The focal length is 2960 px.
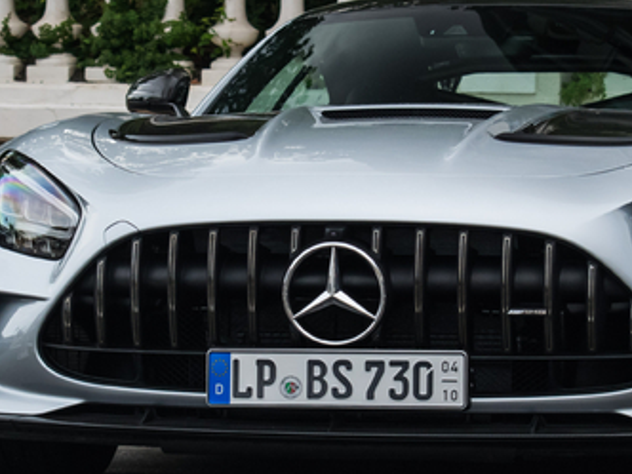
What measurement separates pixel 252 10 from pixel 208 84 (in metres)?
1.17

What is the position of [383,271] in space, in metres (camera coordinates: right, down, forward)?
(0.15, 0.08, 6.51)

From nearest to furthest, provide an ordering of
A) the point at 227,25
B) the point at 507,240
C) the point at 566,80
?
the point at 507,240 → the point at 566,80 → the point at 227,25

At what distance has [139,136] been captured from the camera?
7.58 m

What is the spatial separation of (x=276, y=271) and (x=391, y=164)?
400mm

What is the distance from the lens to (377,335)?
6533mm

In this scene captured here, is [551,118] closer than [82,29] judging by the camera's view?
Yes

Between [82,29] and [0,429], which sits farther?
[82,29]

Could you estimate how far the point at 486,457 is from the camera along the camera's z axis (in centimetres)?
661

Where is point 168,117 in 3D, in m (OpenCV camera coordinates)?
(-0.42, -0.34, 8.39)

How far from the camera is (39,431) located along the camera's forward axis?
22.9ft

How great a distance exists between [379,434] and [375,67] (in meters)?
2.49

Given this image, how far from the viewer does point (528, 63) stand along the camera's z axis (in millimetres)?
8806

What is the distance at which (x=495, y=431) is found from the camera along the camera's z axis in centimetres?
654

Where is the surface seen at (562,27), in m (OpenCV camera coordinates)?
(0.74, -0.63, 8.89)

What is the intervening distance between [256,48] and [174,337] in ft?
9.57

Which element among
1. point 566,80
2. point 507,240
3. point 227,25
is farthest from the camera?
point 227,25

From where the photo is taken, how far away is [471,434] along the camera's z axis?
653 cm

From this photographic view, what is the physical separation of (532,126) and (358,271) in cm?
94

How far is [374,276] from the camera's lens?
21.5ft

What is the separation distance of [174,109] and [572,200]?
265 centimetres

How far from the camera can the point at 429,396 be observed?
21.4 feet

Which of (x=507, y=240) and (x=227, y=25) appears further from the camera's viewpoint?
(x=227, y=25)
